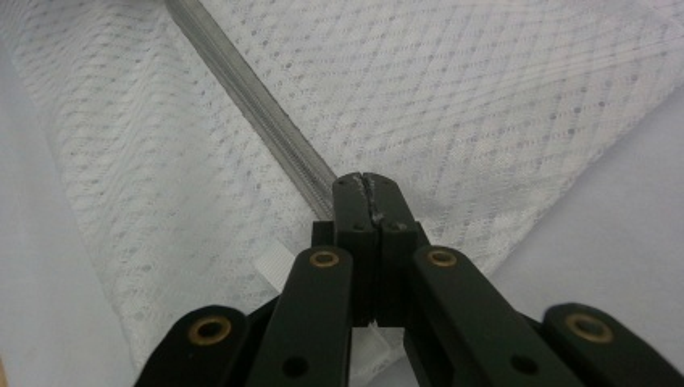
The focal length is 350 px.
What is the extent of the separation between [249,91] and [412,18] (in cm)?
7.3

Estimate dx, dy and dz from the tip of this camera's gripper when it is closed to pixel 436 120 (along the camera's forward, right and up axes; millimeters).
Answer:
(11, 25, 34)

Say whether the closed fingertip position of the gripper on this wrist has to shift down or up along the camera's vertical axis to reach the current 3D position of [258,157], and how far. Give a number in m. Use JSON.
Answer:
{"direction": "up", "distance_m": 0.022}

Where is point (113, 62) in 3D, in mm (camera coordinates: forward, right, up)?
(158, -103, 60)

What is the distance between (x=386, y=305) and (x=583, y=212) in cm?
6.9

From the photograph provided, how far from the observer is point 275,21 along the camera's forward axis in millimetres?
155

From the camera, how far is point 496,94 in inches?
4.85

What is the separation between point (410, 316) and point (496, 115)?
0.262ft

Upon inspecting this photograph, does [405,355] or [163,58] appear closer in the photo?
[405,355]

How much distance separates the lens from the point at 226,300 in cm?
9.7

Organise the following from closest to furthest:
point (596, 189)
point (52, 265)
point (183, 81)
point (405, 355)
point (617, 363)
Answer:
point (617, 363), point (405, 355), point (596, 189), point (52, 265), point (183, 81)

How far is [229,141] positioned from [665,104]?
14.8cm

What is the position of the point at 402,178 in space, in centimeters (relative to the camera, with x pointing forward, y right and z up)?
(11.6, 2.0, 0.5)

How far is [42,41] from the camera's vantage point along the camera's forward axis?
0.565 feet

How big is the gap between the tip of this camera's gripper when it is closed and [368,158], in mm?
23

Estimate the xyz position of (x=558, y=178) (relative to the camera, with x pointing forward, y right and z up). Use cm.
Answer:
(10.8, 6.8, 0.5)

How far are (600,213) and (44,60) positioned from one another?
0.786 ft

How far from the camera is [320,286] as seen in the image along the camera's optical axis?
0.063 metres

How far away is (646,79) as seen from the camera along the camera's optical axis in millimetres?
116

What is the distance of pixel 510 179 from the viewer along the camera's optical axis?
11.0 centimetres

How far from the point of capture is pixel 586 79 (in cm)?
12.0

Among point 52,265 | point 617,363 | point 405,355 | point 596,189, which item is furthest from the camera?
point 52,265

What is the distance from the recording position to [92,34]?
0.538 feet

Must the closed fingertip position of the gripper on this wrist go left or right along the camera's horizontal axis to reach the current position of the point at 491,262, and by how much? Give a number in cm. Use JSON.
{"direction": "right", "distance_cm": 3.5}

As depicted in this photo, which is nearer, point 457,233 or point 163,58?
point 457,233

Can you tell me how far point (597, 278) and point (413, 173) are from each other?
0.193 ft
